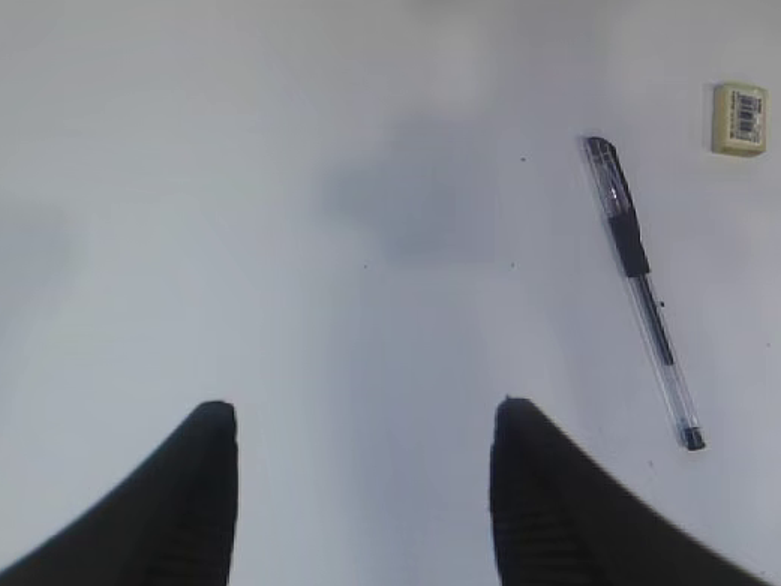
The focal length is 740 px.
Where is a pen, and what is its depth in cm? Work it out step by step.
Pixel: (603, 156)
Endpoints: (597, 136), (692, 451)
Span in the image = √((692 − 597)² + (451 − 136)²) = 329 px
True span ≈ 15.2 cm
Depth = focal length × true span ÷ span in the image = 740 × 15.2 ÷ 329 = 34.2 cm
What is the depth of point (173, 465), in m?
0.095
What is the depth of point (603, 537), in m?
0.079
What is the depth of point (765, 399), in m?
0.354
